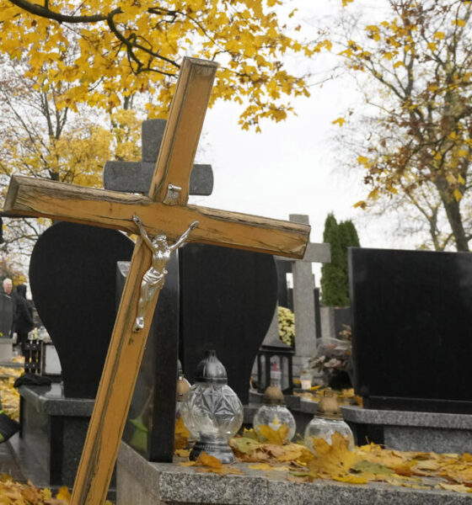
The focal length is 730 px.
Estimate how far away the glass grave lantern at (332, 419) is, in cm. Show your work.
Edges: (329, 389), (329, 444)
Real size ≈ 26.9 cm
Size in the image = 444 - 389 = 55 px
Depth = focal length × real size / size in the image = 730 × 26.9 / 55 = 357.0 cm
